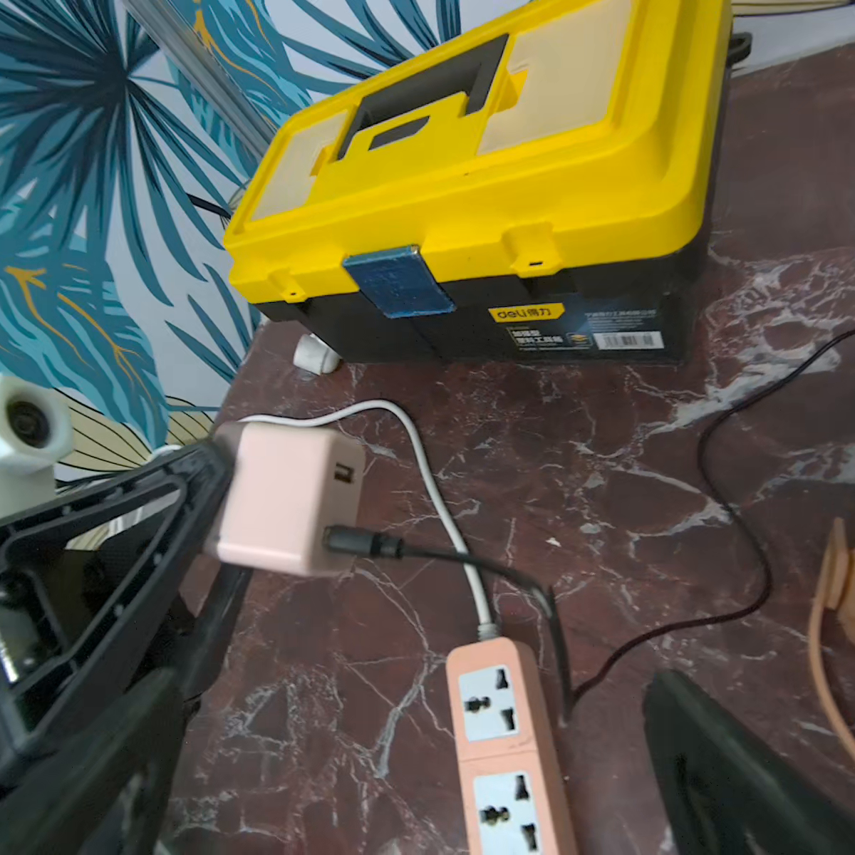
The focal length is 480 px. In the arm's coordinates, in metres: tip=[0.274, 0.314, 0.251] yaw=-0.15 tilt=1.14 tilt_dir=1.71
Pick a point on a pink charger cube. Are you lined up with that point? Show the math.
Pink charger cube: at (288, 511)
Going straight down, the gripper lands at: (647, 742)
Error right in the image ≈ -0.042 m
Error up in the image ≈ 0.046 m
Image right, in the arm's axes = (cos(yaw), sin(yaw)) = (cos(-0.15), sin(-0.15)) = (0.989, -0.149)
Image up, in the arm's axes = (-sin(yaw), cos(yaw)) = (0.149, 0.989)
Move = error right × image right + error up × image up = -0.042 × (0.989, -0.149) + 0.046 × (0.149, 0.989) = (-0.035, 0.052) m
Target = tip + move = (0.274, 0.314) + (-0.035, 0.052) = (0.239, 0.366) m
Distance to move = √((-0.035)² + 0.052²) = 0.063 m
Lined up (within 0.02 m)? 0.063 ≥ 0.02, so no
